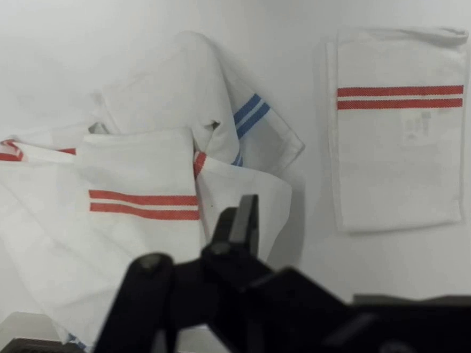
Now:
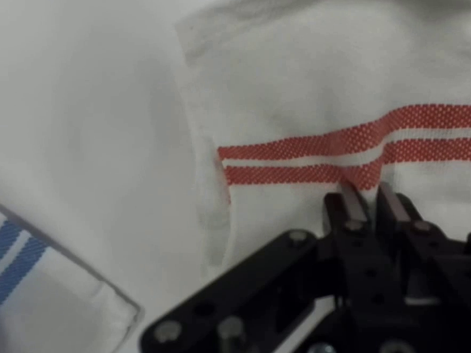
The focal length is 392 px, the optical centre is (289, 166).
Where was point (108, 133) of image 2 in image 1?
[303, 56]
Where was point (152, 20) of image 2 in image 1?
[332, 3]
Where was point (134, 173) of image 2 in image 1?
[312, 77]
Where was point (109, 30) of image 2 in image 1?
[312, 7]
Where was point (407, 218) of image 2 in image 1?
on the gripper
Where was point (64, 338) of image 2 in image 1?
[268, 154]
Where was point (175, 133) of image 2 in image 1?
[334, 59]
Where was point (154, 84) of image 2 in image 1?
[328, 34]
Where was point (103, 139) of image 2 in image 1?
[300, 58]
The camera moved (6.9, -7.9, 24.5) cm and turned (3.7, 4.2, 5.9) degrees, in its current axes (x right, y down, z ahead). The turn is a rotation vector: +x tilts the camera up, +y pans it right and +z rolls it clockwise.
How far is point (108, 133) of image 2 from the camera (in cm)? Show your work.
Match in image 1: (303, 56)
Lens distortion: small
With the camera's turn undone = (303, 56) rotated by (-3.7, -4.2, -5.9) degrees = (264, 83)
Parallax in x = 264 − 108 = 156 px
Pixels from centre = 264 − 289 = -25 px
Depth = (focal length × move right − pixels from centre × move ahead) ÷ parallax = (392 × 6.9 − (-25) × 24.5) ÷ 156 = (2704.8 − (-612.5)) ÷ 156 = 3317.3 ÷ 156 = 21.3 cm
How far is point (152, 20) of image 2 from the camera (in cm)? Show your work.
Match in image 1: (332, 3)
Lens distortion: small
With the camera's turn undone = (332, 3) rotated by (-3.7, -4.2, -5.9) degrees = (287, 31)
Parallax in x = 287 − 152 = 135 px
Pixels from centre = 287 − 289 = -2 px
Depth = (focal length × move right − pixels from centre × move ahead) ÷ parallax = (392 × 6.9 − (-2) × 24.5) ÷ 135 = (2704.8 − (-49)) ÷ 135 = 2753.8 ÷ 135 = 20.4 cm
